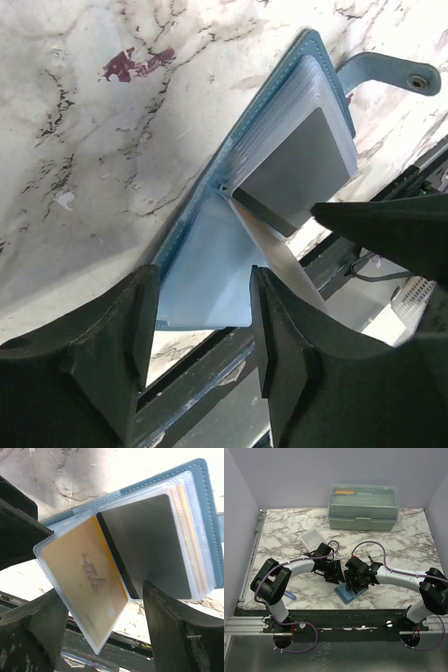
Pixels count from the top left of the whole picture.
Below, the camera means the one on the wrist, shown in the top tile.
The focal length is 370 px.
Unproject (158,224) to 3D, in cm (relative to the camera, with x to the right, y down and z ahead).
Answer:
(-2.9, 0.0, 16.3)

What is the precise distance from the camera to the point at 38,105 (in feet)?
0.33

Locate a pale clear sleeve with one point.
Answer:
(207, 266)

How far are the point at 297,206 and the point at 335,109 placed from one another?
59mm

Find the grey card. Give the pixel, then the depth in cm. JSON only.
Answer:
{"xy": [301, 163], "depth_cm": 17.8}

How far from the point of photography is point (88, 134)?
0.12m

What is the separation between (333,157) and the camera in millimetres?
192

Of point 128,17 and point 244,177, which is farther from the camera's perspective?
point 244,177

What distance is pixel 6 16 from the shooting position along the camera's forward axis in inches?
3.33

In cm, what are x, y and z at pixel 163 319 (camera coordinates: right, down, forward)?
(-3.1, 4.9, 18.7)

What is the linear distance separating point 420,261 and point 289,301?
12.3 cm

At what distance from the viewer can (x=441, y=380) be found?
0.103 feet

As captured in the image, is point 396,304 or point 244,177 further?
point 396,304

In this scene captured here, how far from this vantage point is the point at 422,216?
165mm

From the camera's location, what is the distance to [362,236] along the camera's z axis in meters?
0.20

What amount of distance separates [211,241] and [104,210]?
6.0cm

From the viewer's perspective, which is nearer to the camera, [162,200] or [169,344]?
[162,200]

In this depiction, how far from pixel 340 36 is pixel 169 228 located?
0.12 metres

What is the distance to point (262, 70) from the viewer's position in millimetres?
154
